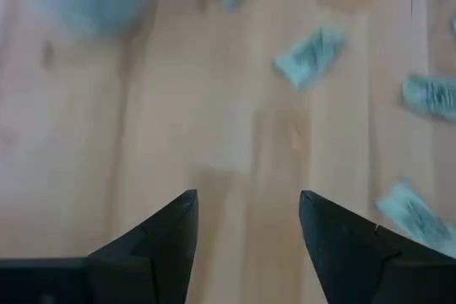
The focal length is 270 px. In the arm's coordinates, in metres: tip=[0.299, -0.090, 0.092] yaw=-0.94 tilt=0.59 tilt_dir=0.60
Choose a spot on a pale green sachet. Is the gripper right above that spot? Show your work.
Pale green sachet: pixel (304, 63)
Spot straight below the gripper: (237, 210)
Error right in the picture ≈ 0.051 m
Error up in the picture ≈ 0.109 m
Picture right, in the arm's axes = (cos(yaw), sin(yaw)) = (cos(-0.94), sin(-0.94)) = (0.590, -0.808)
Picture up, in the arm's axes = (-sin(yaw), cos(yaw)) = (0.808, 0.590)
Move = error right × picture right + error up × picture up = 0.051 × (0.590, -0.808) + 0.109 × (0.808, 0.590) = (0.118, 0.023) m
Target = tip + move = (0.299, -0.090) + (0.118, 0.023) = (0.417, -0.067) m
Distance to move = √(0.118² + 0.023²) = 0.120 m
Lined up (within 0.02 m)? 0.120 ≥ 0.02, so no
